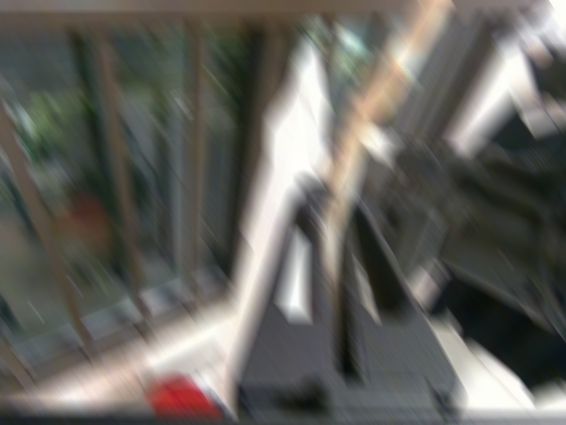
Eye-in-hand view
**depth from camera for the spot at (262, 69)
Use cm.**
66

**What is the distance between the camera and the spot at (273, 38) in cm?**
61

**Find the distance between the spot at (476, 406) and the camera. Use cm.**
133

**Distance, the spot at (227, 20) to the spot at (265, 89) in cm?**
15

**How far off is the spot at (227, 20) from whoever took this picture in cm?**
54

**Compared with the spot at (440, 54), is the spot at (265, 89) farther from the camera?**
No

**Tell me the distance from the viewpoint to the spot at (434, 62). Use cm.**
100

